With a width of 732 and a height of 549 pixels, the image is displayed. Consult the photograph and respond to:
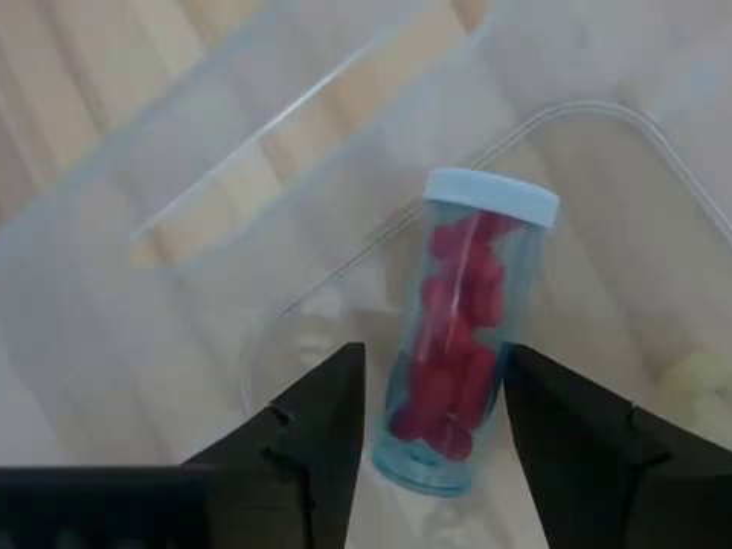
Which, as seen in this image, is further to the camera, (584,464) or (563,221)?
(563,221)

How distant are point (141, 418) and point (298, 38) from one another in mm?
105

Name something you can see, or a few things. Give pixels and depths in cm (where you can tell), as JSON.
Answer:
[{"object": "red-pill bottle", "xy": [461, 330], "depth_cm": 9.7}, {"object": "clear bin", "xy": [703, 229]}]

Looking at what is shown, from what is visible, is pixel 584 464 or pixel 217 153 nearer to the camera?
pixel 584 464

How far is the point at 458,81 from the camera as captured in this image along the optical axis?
0.117m

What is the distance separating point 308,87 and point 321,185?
0.079 feet

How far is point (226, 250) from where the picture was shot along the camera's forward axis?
0.418 ft

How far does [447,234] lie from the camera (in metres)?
0.098

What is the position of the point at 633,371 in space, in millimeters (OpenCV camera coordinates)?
(63, 23, 112)

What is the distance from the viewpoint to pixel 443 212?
99 mm

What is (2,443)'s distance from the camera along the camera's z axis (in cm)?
13.9

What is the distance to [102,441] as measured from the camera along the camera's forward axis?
0.440ft

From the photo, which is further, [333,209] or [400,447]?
[333,209]

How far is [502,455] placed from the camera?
0.117 meters

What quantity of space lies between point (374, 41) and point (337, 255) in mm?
52

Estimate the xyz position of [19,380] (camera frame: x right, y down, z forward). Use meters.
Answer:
(-0.093, 0.028, 0.137)

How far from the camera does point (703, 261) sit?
10.9 cm

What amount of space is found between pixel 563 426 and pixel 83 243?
124 mm
